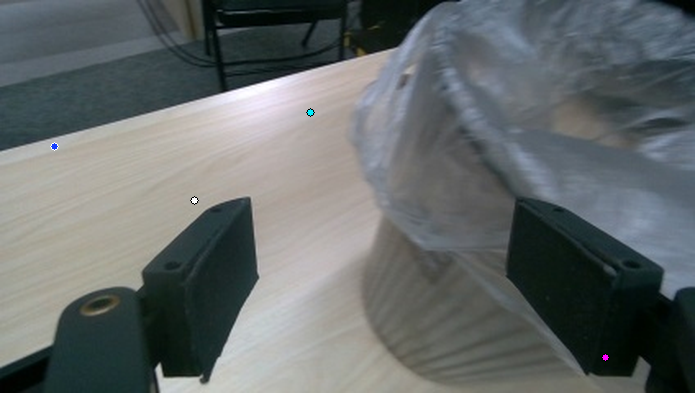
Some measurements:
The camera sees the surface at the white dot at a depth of 37.8 centimetres.
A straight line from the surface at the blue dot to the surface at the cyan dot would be 29.2 centimetres long.
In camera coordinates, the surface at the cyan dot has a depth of 48.0 centimetres.
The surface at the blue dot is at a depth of 38.6 centimetres.
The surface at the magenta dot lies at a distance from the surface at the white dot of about 37.7 centimetres.
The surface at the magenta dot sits 6.7 centimetres from the camera.
